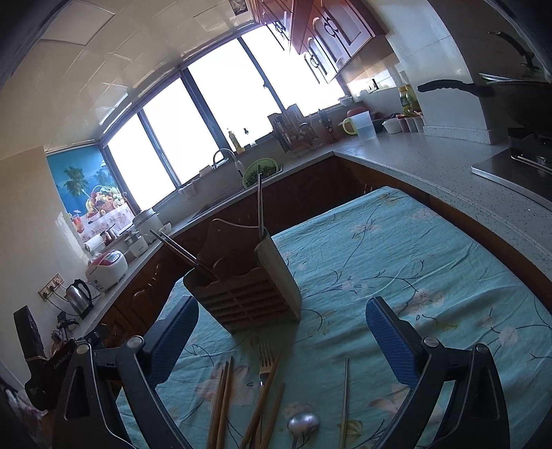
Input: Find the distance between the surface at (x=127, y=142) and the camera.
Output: 1.735 m
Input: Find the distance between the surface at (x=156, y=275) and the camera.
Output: 1.305 m
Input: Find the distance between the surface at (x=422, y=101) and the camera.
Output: 0.559 m
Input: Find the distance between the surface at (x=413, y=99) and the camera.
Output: 0.773 m
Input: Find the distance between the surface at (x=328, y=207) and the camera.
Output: 1.382 m
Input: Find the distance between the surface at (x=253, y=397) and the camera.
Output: 0.220 m
